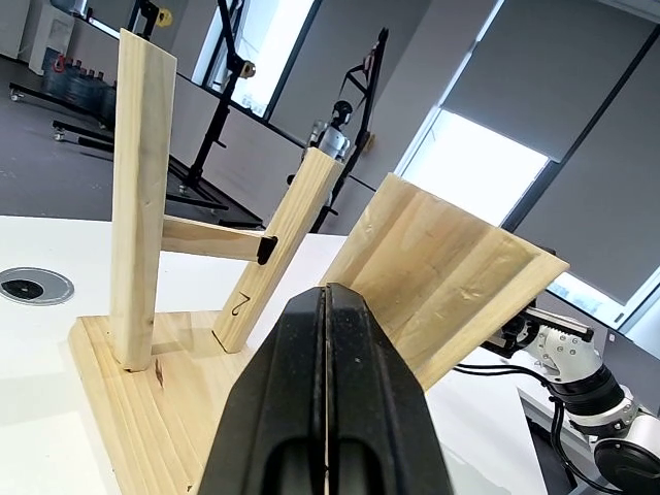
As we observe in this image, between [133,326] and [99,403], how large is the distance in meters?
0.055

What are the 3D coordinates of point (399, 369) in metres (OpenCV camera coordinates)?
(0.015, 0.021, 0.066)

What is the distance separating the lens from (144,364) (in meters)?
0.248

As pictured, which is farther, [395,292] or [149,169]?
[149,169]

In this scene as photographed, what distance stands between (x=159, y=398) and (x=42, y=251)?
0.795 feet

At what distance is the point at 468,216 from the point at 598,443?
0.406 m

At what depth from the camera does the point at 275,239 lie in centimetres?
28.7

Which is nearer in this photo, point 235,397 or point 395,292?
point 235,397

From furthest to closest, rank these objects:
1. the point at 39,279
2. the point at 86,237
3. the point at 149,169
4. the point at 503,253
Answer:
the point at 86,237 → the point at 39,279 → the point at 149,169 → the point at 503,253

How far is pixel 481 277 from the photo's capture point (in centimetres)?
9.9

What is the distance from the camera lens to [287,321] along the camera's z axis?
0.076 metres

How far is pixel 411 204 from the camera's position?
104 mm

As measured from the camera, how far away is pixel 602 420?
13.07 inches

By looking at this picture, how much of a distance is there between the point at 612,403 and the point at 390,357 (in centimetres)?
40.9

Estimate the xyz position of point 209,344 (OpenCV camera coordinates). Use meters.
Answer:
(-0.118, 0.074, 0.309)

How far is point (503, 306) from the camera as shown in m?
0.099

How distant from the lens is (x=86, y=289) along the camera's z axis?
326 mm

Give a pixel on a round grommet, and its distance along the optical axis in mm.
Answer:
(31, 286), 293 mm
